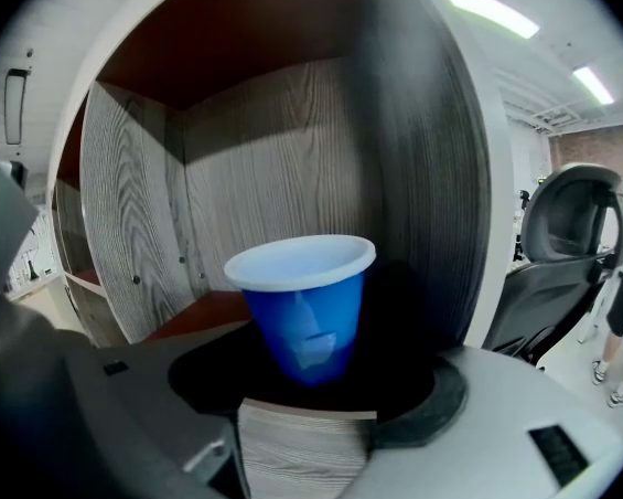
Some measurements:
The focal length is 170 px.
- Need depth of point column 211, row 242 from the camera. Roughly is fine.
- Its depth is about 21cm.
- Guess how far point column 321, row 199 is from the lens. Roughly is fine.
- 17cm.
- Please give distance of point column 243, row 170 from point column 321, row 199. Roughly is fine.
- approx 10cm
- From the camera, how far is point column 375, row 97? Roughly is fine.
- Roughly 11cm.
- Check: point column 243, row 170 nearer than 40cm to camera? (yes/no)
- yes
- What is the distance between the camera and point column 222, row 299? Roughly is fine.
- Around 20cm.
